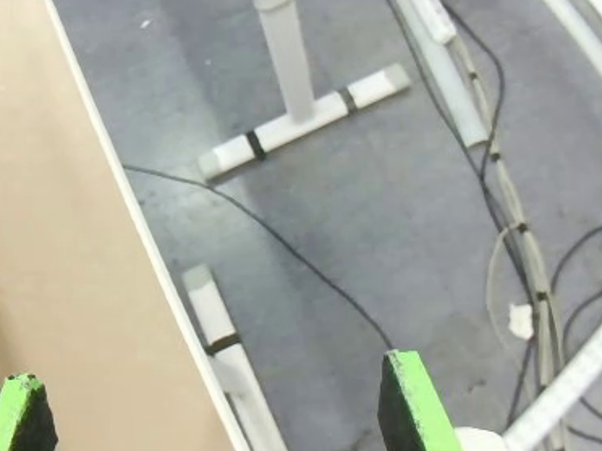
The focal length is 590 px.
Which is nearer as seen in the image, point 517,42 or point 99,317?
point 99,317

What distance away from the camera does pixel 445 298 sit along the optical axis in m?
1.150

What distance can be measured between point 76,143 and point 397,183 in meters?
0.960

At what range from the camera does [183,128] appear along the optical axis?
1329mm

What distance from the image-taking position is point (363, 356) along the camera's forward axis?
3.726ft

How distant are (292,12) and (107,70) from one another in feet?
2.268

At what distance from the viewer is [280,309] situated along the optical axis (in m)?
1.181

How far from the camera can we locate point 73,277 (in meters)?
0.306

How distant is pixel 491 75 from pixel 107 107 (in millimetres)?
913

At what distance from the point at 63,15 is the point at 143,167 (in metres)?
0.578

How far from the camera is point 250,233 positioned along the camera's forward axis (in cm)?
123.4

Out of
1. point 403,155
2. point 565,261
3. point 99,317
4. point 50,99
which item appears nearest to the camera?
point 99,317

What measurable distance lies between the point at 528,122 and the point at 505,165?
123 millimetres

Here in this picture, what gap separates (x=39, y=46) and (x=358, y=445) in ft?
3.130

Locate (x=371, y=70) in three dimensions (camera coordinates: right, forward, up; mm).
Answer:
(165, 1318, 354)

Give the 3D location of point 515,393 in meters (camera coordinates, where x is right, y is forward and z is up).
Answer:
(0.427, 1.079, -0.322)

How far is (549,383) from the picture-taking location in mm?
1073

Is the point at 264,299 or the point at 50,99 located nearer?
the point at 50,99

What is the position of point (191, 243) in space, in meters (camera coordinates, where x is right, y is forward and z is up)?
(-0.231, 1.243, -0.038)

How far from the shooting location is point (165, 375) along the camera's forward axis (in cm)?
28.4

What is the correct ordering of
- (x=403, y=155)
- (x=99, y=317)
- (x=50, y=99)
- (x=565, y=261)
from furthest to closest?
(x=403, y=155), (x=565, y=261), (x=50, y=99), (x=99, y=317)

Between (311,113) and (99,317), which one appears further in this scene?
(311,113)

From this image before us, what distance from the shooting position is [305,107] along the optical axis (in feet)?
3.939
